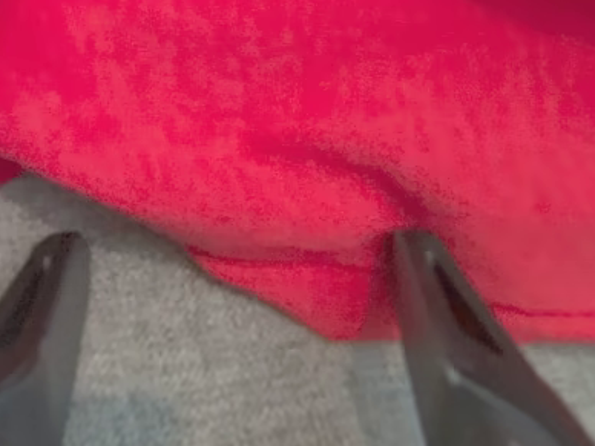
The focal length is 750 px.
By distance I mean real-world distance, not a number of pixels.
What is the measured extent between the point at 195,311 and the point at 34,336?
2.5cm

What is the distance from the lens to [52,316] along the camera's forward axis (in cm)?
8.5

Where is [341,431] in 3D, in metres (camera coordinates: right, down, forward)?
(0.006, 0.028, 0.104)

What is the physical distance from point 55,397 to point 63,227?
0.026m

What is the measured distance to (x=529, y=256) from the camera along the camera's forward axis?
0.114m

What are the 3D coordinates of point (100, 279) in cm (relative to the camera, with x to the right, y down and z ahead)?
(-2.6, 0.7, 10.0)

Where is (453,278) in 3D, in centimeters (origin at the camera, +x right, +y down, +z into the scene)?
(1.9, 0.7, 9.4)

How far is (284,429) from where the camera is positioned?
0.101 meters

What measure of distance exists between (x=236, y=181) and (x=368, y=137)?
0.066 feet

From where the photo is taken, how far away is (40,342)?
0.082 metres

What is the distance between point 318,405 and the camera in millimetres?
104

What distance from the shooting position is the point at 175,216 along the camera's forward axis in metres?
0.098

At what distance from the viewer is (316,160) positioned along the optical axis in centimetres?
10.7

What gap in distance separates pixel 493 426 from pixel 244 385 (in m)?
0.037

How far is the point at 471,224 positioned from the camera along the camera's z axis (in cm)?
11.0

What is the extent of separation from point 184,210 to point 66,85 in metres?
0.023

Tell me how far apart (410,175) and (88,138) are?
4.5 centimetres

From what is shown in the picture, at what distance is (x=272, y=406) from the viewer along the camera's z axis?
4.00 inches
